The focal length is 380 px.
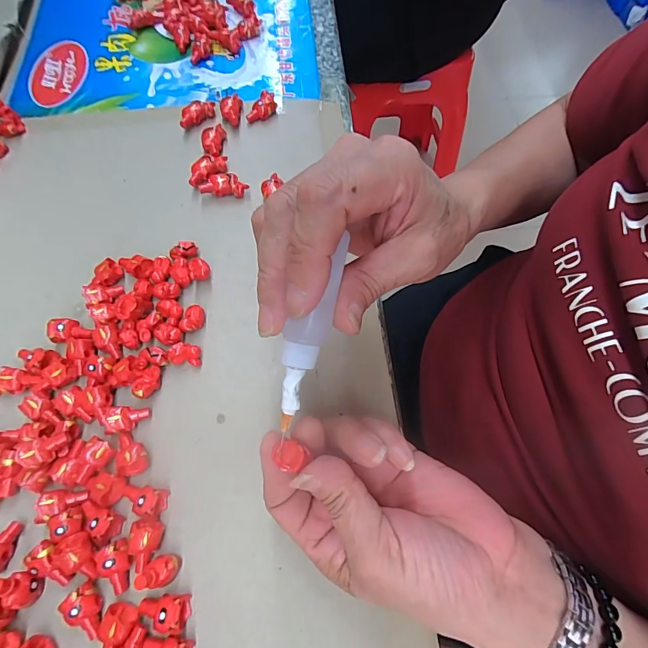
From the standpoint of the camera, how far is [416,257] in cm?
16.9

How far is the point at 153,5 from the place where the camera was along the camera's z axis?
436 mm

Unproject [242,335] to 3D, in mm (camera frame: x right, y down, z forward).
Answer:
(-57, 8, 273)

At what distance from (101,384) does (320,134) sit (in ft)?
0.918

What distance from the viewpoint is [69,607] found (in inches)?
7.89

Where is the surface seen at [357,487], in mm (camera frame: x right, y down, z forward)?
(16, 76, 178)

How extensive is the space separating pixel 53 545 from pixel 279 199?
220mm

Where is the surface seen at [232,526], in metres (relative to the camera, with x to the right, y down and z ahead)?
(-0.053, 0.118, 0.226)

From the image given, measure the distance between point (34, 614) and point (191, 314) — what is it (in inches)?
7.13

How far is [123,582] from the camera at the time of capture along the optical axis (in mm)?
209

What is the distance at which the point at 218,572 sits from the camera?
21.6 centimetres

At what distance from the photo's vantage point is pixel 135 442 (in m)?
0.244

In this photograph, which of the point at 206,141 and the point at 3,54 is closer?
the point at 206,141

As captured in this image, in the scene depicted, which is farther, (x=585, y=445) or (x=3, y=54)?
(x=3, y=54)

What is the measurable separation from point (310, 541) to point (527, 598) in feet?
0.334

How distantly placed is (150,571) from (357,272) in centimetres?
18.5

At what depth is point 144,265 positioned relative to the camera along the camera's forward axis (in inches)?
11.14

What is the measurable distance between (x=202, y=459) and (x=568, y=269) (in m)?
0.240

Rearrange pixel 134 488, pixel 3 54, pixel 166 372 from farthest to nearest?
1. pixel 3 54
2. pixel 166 372
3. pixel 134 488

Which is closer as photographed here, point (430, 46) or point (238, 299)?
point (238, 299)

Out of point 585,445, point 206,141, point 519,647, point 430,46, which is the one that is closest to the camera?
point 519,647

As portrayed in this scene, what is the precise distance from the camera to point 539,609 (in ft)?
0.559

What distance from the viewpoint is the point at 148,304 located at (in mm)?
275
